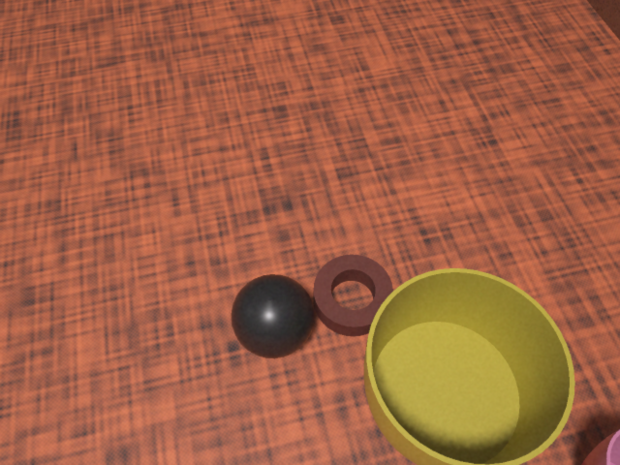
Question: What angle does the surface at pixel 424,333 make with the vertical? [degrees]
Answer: 90

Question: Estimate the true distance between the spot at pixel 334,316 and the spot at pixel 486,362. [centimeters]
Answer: 10.9

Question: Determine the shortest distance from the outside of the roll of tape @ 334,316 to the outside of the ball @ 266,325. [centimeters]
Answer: 0.6

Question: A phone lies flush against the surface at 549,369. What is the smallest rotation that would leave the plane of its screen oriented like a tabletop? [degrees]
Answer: 88

